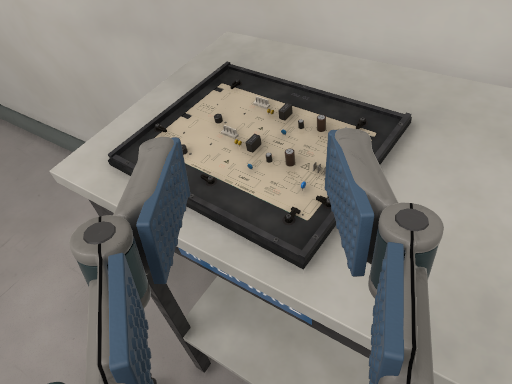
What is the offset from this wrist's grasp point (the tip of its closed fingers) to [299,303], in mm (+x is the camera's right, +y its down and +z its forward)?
(43, 113, 276)

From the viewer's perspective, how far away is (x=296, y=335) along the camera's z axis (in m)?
0.962

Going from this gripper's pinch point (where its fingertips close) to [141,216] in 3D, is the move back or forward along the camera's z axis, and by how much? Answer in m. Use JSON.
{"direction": "back", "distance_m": 0.029}

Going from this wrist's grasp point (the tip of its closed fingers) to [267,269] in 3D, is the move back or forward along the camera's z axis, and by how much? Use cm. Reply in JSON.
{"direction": "forward", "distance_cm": 30.3}

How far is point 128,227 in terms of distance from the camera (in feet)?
0.340

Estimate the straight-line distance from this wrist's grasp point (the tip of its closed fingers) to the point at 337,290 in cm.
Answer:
30.5

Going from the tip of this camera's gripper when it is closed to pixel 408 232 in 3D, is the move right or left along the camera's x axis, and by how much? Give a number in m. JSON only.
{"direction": "right", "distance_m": 0.036}

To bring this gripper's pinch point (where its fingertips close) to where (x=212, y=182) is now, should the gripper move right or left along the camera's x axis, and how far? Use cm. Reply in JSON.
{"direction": "left", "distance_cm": 5.5}

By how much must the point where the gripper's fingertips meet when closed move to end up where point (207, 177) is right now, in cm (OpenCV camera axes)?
(-6.1, -1.6, 38.7)

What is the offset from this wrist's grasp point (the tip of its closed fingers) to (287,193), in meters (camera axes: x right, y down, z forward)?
(0.038, 0.004, 0.360)

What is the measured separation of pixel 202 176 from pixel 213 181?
0.058 ft

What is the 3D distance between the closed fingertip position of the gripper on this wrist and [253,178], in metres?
0.385

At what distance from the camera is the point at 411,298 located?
0.083m

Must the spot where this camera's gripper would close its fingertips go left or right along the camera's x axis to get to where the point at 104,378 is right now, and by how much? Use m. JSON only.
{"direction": "left", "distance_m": 0.028}

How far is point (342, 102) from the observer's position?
0.603 meters

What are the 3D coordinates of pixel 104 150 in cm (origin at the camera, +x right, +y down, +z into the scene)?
(-22.5, -6.2, 61.4)

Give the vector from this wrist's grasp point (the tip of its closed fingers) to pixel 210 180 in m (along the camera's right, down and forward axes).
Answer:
(-0.057, -0.012, 0.383)

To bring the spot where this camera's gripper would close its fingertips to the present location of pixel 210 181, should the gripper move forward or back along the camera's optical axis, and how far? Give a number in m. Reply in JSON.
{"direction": "forward", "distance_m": 0.383}
